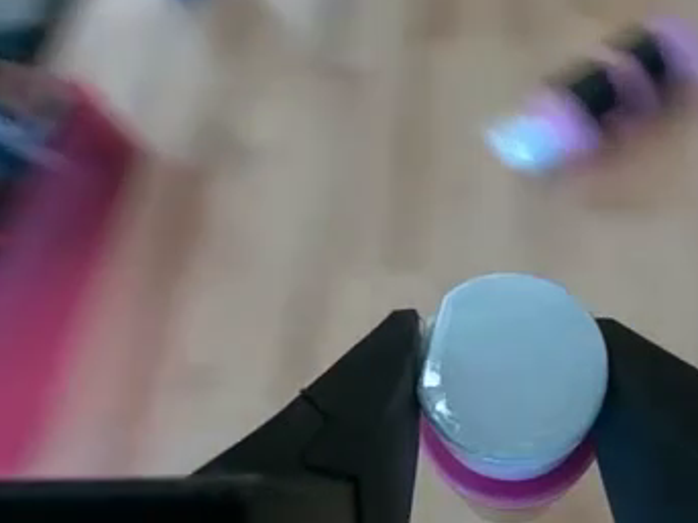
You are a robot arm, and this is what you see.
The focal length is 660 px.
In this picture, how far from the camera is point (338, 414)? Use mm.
73 mm
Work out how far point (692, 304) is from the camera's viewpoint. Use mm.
250 mm
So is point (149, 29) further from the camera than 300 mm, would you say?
yes
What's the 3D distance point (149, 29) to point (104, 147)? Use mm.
163 mm
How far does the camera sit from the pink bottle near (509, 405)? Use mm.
88 mm
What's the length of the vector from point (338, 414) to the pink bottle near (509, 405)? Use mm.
27 mm
